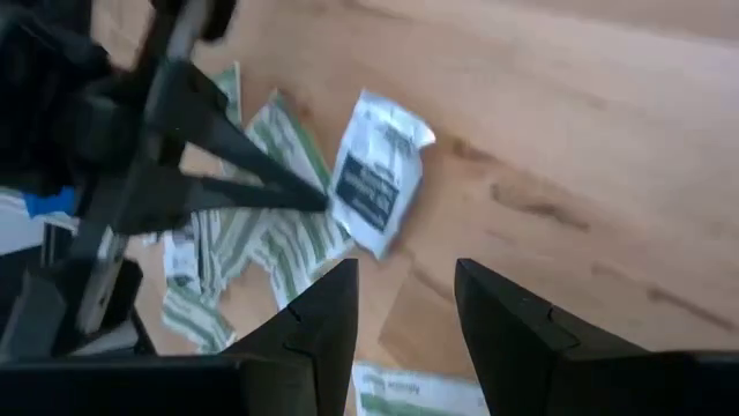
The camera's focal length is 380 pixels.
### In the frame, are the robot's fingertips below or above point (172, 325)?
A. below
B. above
B.

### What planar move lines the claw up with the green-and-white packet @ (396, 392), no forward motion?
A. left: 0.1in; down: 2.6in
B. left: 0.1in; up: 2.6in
A.

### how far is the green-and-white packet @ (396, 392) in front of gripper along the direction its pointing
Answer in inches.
0.7in.

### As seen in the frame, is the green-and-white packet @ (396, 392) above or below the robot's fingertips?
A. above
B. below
B.

